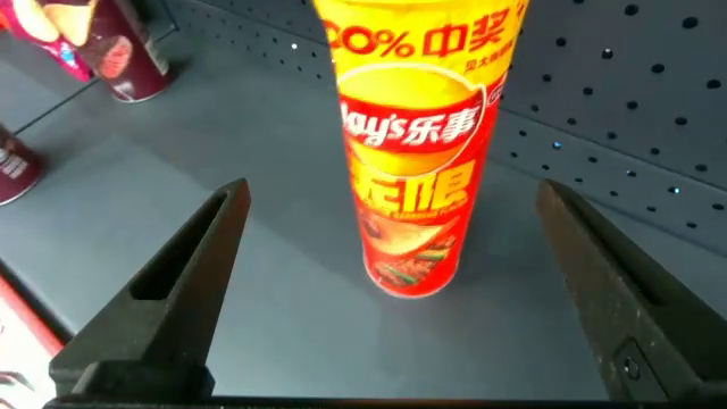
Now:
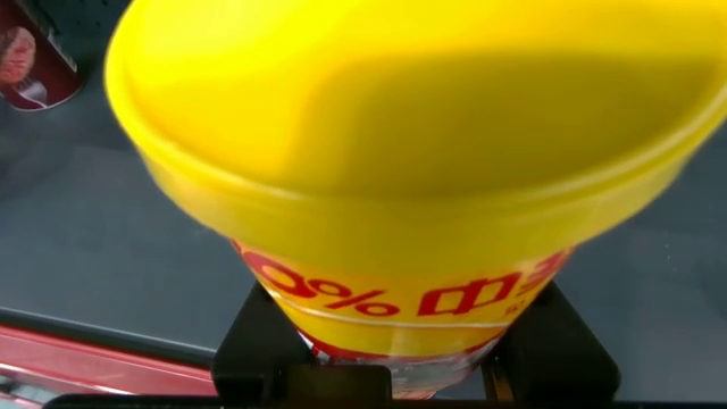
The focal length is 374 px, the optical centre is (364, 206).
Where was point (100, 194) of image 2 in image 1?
[128, 198]
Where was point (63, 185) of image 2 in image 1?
[108, 179]
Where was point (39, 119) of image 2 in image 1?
[124, 110]
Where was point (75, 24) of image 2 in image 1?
[191, 24]
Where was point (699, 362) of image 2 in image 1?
out of view
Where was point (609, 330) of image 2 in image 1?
out of view
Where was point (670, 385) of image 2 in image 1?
out of view
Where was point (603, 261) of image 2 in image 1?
out of view
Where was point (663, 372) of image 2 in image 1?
out of view
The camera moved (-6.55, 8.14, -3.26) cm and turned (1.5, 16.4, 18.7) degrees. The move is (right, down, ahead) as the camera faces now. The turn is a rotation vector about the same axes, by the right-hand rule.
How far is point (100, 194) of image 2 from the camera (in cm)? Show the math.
Same point in image 1: (128, 198)
Lens distortion: small
Without the rotation = (128, 198) rotated by (-1.5, -16.4, -18.7) degrees = (-44, 325)
Disparity in x = -44 - 100 = -144 px
Pixels from centre = -44 - 364 = -408 px
Depth = (focal length × move right - pixels from centre × move ahead) / disparity = (374 × (-6.55) - (-408) × (-3.26)) / (-144) = (-2449.7 - 1330.08) / (-144) = -3779.78 / (-144) = 26.2 cm
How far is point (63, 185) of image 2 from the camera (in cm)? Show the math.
Same point in image 1: (108, 179)
Lens distortion: small
Without the rotation = (108, 179) rotated by (-1.5, -16.4, -18.7) degrees = (-84, 312)
Disparity in x = -84 - 63 = -147 px
Pixels from centre = -84 - 364 = -448 px
Depth = (focal length × move right - pixels from centre × move ahead) / disparity = (374 × (-6.55) - (-448) × (-3.26)) / (-147) = (-2449.7 - 1460.48) / (-147) = -3910.18 / (-147) = 26.6 cm
